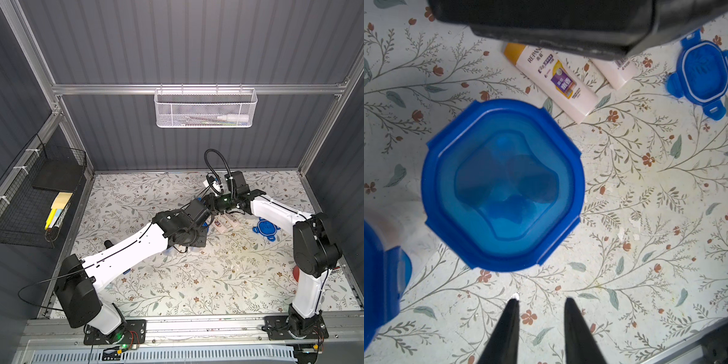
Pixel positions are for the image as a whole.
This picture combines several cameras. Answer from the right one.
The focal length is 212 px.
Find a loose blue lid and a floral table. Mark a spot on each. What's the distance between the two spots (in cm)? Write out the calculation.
Loose blue lid: pixel (701, 75), depth: about 30.7 cm
Floral table: pixel (661, 195), depth: about 29.7 cm
Difference in the image plane: about 17.6 cm
Depth difference = 30.7 - 29.7 = 1.0 cm
Total distance = sqrt(difference in the image plane^2 + depth difference^2) = sqrt(17.6^2 + 1.0^2) = 17.6 cm
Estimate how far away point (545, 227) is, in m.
0.11
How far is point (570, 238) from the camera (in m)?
0.27
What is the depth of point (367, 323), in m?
0.10
